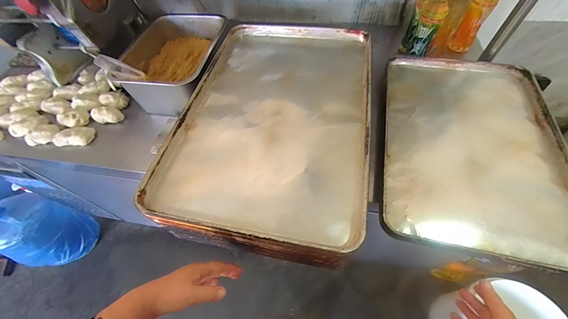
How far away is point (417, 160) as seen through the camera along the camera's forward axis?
597 mm

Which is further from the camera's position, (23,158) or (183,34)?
(183,34)

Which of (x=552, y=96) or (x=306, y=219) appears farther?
(x=552, y=96)

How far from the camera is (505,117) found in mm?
648

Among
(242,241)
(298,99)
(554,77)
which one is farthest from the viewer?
(554,77)

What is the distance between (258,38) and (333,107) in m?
0.373

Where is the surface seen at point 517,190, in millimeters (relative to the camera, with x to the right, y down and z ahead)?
(515, 68, 528)

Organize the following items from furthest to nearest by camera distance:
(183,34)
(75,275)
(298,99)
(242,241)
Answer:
(75,275) > (183,34) > (298,99) > (242,241)

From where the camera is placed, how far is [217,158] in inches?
19.62

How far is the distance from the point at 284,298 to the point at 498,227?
37.79 inches

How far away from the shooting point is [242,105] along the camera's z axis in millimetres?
567

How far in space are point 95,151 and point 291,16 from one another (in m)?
0.933

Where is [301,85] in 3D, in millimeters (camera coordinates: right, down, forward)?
(44, -185, 593)

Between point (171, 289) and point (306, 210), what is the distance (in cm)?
24.0

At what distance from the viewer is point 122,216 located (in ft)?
3.801

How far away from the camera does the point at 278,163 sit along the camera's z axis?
1.584 feet

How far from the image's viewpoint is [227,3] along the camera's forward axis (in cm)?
104.7

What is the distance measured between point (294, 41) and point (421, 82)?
44.2cm

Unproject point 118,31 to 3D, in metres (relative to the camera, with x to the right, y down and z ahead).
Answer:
(-0.521, -0.404, 0.754)

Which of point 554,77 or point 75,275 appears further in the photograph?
point 75,275

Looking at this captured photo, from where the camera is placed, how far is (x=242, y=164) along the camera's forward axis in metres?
0.483

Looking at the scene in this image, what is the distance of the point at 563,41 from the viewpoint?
0.944m

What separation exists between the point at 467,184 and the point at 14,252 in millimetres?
1669
